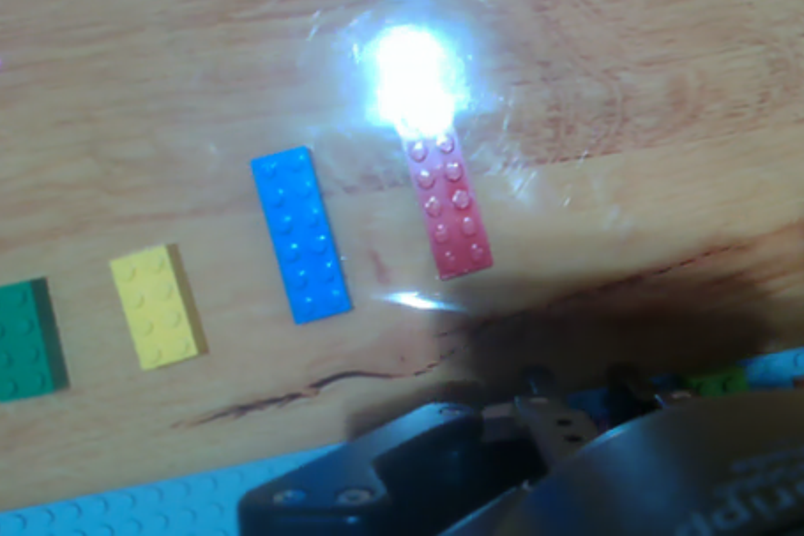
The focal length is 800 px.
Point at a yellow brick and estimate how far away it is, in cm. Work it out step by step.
Position in the image: (151, 280)
Endpoints: (142, 252), (175, 360)
Size in pixels = √((175 − 142)² + (360 − 252)²) = 113 px
Actual size ≈ 3.2 cm
Distance = focal length × actual size ÷ size in pixels = 800 × 3.2 ÷ 113 = 22.7 cm
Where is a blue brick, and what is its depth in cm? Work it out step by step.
Position in the image: (292, 207)
Endpoints: (278, 152), (324, 317)
Size in pixels = √((324 − 278)² + (317 − 152)²) = 171 px
Actual size ≈ 4.8 cm
Distance = focal length × actual size ÷ size in pixels = 800 × 4.8 ÷ 171 = 22.5 cm
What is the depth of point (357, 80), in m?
0.23
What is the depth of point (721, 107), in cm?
23.5
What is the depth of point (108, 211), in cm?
23.2
